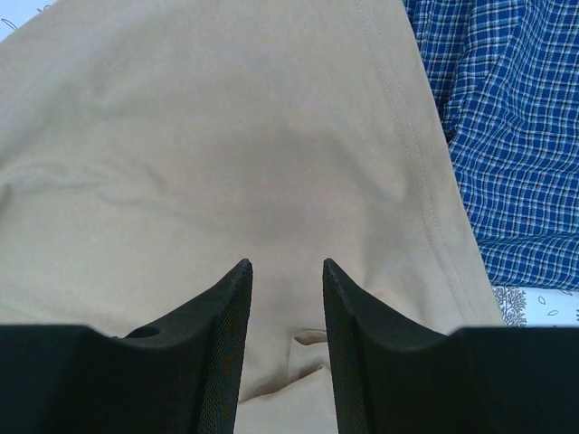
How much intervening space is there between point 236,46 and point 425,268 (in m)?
0.169

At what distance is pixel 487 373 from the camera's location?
31 mm

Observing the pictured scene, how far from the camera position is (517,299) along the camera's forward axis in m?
0.231

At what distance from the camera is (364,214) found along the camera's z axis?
0.222 meters

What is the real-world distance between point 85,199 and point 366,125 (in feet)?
0.598

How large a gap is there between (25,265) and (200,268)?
0.391 ft

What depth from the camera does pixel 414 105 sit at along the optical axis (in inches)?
7.29

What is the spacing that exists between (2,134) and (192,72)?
0.416 ft

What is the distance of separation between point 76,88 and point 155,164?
0.210ft

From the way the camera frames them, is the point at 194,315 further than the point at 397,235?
No

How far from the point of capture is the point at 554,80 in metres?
0.181

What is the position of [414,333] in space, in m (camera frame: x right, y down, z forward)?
(0.026, 0.023, 0.073)

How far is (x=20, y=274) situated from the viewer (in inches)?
9.37

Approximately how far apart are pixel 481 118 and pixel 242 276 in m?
0.140

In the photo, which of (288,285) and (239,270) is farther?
(288,285)

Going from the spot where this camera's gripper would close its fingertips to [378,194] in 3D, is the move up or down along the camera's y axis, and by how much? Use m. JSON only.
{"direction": "up", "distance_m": 0.035}

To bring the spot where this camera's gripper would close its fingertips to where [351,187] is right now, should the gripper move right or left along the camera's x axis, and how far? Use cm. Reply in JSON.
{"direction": "right", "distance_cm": 3.9}

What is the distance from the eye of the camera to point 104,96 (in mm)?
212

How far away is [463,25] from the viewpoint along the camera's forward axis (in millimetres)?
180

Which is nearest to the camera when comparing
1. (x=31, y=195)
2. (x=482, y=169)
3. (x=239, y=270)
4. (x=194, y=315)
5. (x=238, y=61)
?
(x=194, y=315)

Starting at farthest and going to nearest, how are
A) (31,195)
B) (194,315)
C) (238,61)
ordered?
(31,195) → (238,61) → (194,315)

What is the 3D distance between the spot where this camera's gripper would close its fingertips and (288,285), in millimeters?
88

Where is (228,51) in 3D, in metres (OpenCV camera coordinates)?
(-0.036, -0.098, 0.205)

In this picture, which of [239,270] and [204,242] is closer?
[239,270]

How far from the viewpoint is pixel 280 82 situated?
208 mm

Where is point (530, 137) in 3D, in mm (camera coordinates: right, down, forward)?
(125, -43, 182)

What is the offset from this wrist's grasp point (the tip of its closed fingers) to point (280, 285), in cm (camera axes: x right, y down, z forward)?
(-0.4, 2.3, 8.5)
